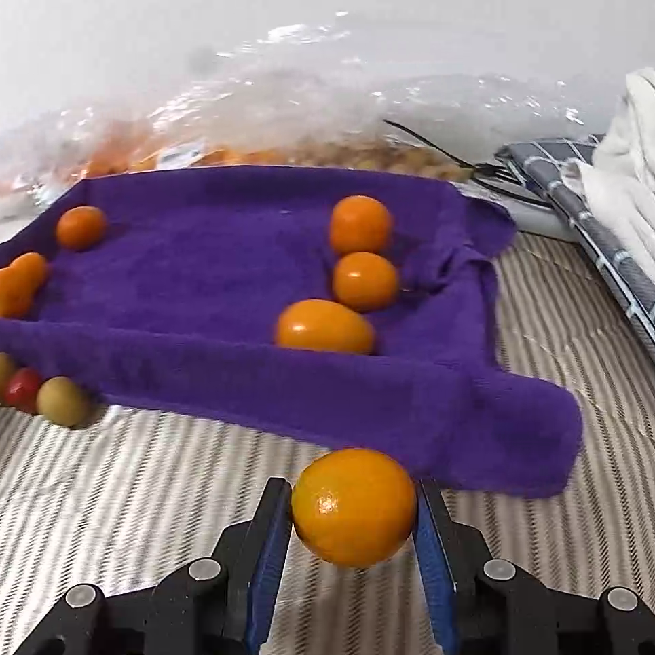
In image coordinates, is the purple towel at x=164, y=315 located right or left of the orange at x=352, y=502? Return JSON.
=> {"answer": "left"}
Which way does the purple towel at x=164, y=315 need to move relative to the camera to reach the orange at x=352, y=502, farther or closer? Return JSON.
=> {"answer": "closer"}
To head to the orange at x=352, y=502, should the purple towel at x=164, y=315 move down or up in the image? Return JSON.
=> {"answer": "down"}
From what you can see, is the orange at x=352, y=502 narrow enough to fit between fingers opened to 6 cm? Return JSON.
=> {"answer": true}
